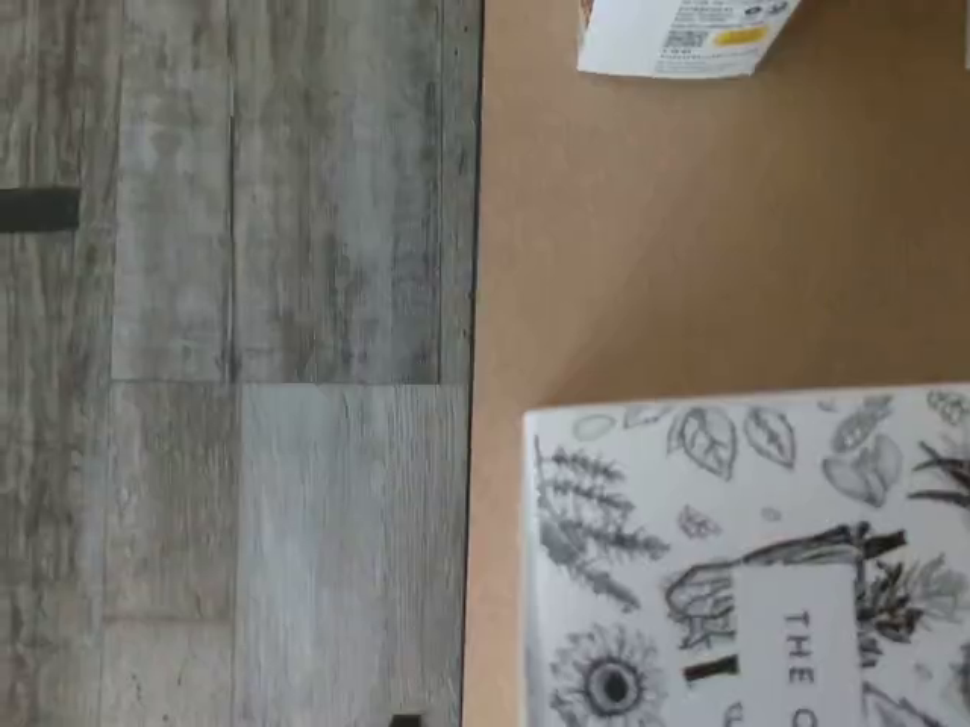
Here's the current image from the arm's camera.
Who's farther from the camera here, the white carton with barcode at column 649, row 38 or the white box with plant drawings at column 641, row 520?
the white carton with barcode
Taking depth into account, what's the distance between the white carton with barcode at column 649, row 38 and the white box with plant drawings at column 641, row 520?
about 19.7 centimetres
